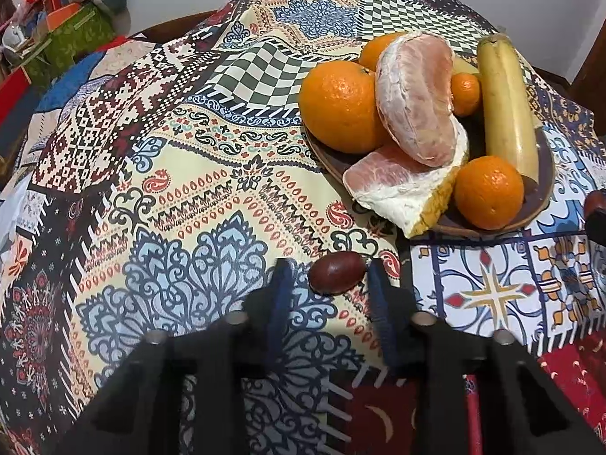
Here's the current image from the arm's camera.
1. Measure the dark brown date-like fruit at (334, 273) for me, longest side.
1.1 inches
2. depth of the brown plate
A: 5.1 inches B: 2.5 inches
A
